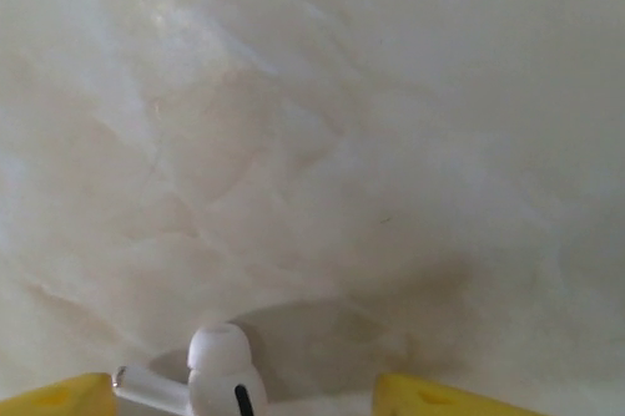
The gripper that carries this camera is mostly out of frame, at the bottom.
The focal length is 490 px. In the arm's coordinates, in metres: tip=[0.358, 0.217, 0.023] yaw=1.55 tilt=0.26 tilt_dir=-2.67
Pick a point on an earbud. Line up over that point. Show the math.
Earbud: at (217, 382)
Spot straight below the gripper: (247, 383)
Offset right in the picture ≈ -0.006 m
Offset up in the picture ≈ 0.000 m
Picture right, in the arm's axes = (cos(yaw), sin(yaw)) = (cos(1.55), sin(1.55)) = (0.021, 1.000)
Picture up, in the arm's axes = (-sin(yaw), cos(yaw)) = (-1.000, 0.021)
Move = offset right × picture right + offset up × picture up = -0.006 × (0.021, 1.000) + 0.000 × (-1.000, 0.021) = (0.000, -0.006) m
Goal = tip + move = (0.358, 0.217) + (0.000, -0.006) = (0.358, 0.211) m
Length of the move = √(0.000² + (-0.006)²) = 0.006 m
Already lined up (within 0.02 m)? 0.006 < 0.02, so yes
